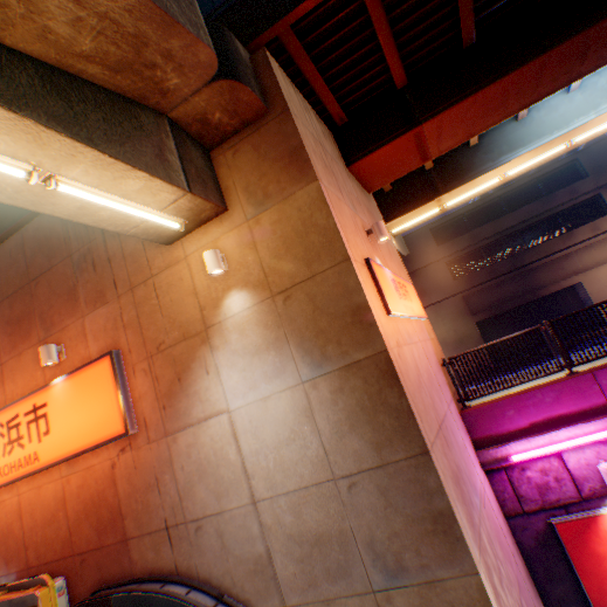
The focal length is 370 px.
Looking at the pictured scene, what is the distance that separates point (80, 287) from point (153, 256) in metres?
2.21

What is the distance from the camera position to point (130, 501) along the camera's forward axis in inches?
297

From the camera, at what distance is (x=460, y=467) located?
6.55 metres

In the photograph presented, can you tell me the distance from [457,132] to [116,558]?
12.4 meters

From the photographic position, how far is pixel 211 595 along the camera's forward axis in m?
6.40

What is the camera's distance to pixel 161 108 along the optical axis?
614cm

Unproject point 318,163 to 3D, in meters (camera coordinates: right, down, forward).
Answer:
(0.30, -2.62, 6.79)

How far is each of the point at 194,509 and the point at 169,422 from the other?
1545 millimetres

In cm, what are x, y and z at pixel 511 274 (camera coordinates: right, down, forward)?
(1537, -220, 2662)

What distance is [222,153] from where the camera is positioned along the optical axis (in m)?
7.11

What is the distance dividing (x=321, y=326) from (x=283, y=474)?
2.42 m

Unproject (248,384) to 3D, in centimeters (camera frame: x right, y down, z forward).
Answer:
(-92, 135, 655)

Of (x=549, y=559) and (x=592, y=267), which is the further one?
(x=592, y=267)

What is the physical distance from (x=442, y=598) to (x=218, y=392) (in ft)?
14.5

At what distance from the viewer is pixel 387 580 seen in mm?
5383

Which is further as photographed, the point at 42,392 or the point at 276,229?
the point at 42,392

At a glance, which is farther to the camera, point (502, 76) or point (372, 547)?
point (502, 76)

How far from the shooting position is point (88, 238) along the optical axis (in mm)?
8610

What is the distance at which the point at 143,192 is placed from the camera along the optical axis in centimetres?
568

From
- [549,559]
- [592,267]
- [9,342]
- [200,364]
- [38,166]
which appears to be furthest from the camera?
[592,267]

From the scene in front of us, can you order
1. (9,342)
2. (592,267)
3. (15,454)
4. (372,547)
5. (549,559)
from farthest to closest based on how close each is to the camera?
(592,267), (9,342), (15,454), (549,559), (372,547)

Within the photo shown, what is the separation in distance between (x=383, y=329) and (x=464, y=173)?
10511 millimetres

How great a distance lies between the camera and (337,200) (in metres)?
6.86
